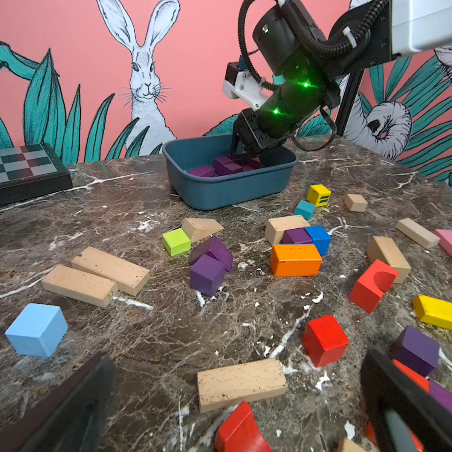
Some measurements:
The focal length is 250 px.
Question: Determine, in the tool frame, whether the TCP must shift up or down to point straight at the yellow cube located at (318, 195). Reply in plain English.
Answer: In the gripper's own frame, the vertical direction toward the yellow cube located at (318, 195) is down.

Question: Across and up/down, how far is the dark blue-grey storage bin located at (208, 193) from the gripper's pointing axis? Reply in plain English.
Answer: To center the dark blue-grey storage bin located at (208, 193) on the tool axis, the gripper moves 0.044 metres to the left and 0.062 metres down.

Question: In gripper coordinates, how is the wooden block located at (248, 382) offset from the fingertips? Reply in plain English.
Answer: Using the gripper's own axes, the move from the fingertips to the wooden block located at (248, 382) is 0.010 metres to the right, 0.123 metres down and 0.070 metres forward.

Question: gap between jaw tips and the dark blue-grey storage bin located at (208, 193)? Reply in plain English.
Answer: The Euclidean distance from the gripper fingertips to the dark blue-grey storage bin located at (208, 193) is 0.329 metres.

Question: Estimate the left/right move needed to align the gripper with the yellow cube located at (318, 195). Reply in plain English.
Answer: The off-center distance of the yellow cube located at (318, 195) from the gripper centerline is 0.151 metres to the right.

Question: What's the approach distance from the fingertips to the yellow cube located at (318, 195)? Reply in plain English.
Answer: The gripper's remaining advance to be level with the yellow cube located at (318, 195) is 0.367 metres.

